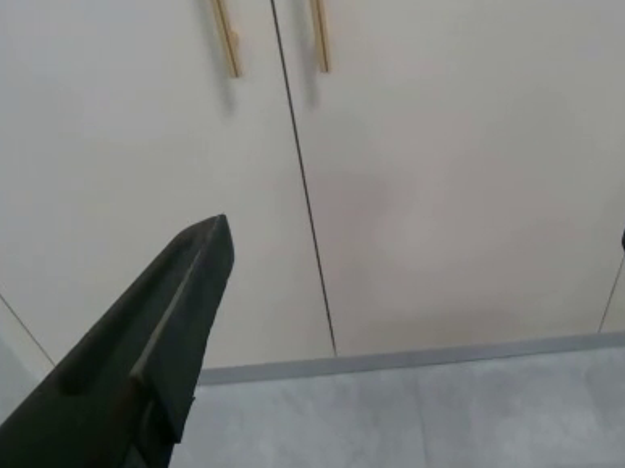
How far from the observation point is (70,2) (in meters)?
0.47

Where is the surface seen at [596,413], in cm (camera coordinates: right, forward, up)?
(43.3, 74.5, -27.6)

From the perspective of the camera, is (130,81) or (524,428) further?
(524,428)

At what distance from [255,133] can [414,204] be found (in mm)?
190

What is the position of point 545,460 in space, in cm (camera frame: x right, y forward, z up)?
(33.1, 70.5, -32.6)

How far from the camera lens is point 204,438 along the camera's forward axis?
2.683 feet

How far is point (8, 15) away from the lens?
18.98 inches

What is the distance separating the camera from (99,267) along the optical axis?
0.66 metres

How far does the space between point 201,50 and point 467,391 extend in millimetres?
619

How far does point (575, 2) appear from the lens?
1.479ft

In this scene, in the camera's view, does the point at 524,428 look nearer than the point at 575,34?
No

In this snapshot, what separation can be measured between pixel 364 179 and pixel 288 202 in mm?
88

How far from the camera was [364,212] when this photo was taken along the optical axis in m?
0.60

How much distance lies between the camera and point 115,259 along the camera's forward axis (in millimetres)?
652

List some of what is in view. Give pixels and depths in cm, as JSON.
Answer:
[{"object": "double cabinet doors", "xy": [475, 152], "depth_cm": 55.0}, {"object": "floor", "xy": [412, 442], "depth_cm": 75.7}]

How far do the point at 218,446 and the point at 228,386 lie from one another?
0.10 metres

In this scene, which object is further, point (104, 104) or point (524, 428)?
point (524, 428)

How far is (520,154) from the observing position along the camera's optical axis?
21.68 inches
